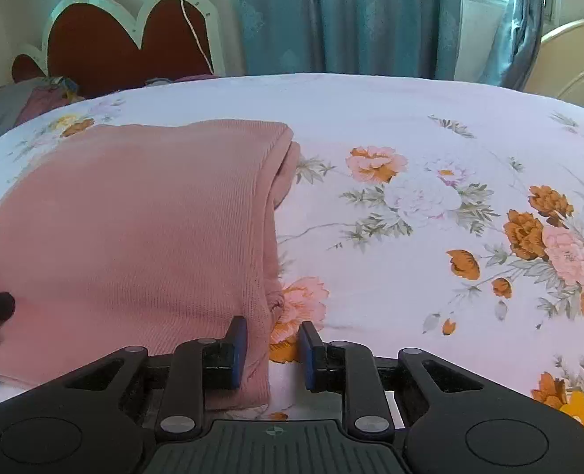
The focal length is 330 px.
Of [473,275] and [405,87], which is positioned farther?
[405,87]

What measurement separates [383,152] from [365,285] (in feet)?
0.504

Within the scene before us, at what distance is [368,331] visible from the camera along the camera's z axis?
0.153 m

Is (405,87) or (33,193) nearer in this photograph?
(33,193)

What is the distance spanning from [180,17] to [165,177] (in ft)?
4.393

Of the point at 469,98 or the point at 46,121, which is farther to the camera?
the point at 46,121

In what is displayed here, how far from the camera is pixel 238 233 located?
0.146m

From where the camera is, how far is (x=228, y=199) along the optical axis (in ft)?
0.519

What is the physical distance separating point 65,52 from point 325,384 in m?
1.873

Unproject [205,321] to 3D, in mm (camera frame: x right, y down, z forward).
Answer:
(-34, 33, 124)

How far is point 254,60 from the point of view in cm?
118.7

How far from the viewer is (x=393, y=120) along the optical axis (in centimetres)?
33.4

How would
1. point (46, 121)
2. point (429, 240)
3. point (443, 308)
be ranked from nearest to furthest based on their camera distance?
point (443, 308) → point (429, 240) → point (46, 121)

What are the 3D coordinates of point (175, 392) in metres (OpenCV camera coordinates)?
(-0.026, 0.035, 0.064)

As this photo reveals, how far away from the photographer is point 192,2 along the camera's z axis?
1054 mm

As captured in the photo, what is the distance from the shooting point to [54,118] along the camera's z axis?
476mm

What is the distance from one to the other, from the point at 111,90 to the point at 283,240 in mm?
1598

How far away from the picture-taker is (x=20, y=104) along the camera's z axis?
39.53 inches

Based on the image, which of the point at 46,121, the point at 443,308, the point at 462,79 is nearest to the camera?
the point at 443,308

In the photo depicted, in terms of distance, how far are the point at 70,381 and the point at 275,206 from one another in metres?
0.181

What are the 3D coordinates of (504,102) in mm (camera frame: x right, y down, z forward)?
(312, -198, 382)

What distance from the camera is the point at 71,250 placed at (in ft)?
0.455

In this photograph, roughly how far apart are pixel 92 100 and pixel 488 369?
0.694m
